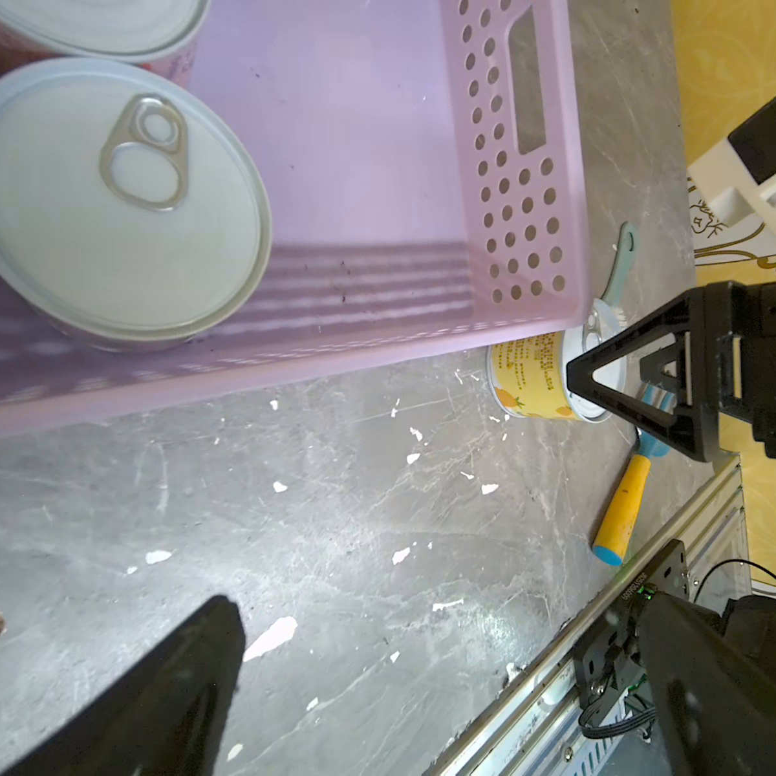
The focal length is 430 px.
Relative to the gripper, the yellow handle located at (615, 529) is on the right.
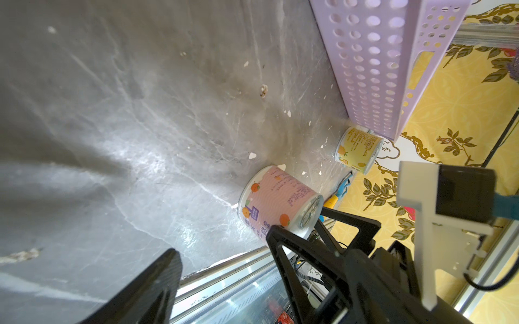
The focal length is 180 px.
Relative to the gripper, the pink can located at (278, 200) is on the right.
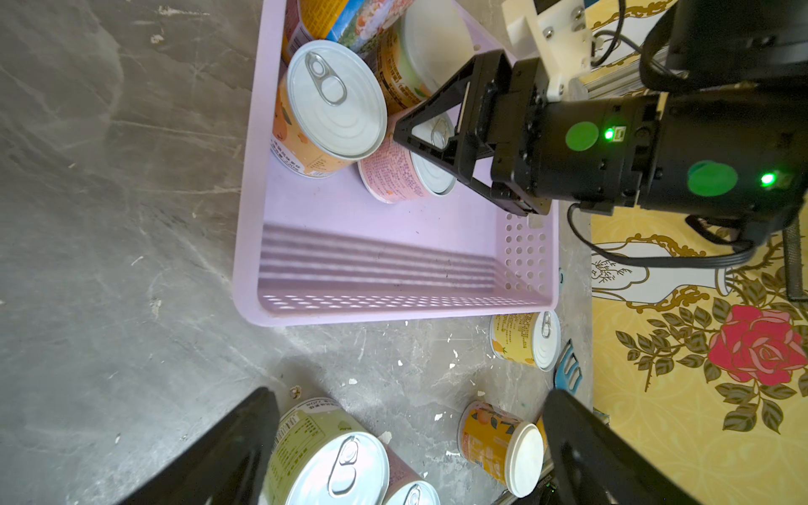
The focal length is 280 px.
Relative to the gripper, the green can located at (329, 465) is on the left.
